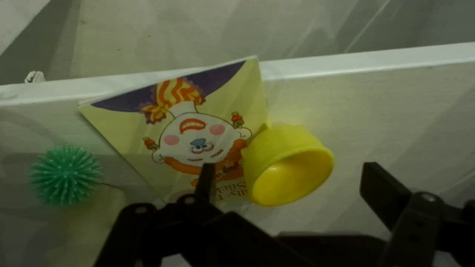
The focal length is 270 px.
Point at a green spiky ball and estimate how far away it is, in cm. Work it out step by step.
Position in the image: (66, 174)
Edge pixels: (55, 147), (75, 203)
Apparent span = sqrt((75 - 55)**2 + (203 - 147)**2) = 59 px
Physical span ~ 3.7 cm
Distance from the camera = focal length * physical span / apparent span = 270 * 3.7 / 59 = 16.9 cm
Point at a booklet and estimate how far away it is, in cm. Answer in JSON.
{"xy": [192, 129], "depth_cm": 17.7}
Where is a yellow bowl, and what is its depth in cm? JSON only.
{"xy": [287, 165], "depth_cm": 18.4}
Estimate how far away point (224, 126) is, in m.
0.178
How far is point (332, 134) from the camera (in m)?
0.202
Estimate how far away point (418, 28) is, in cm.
46.5
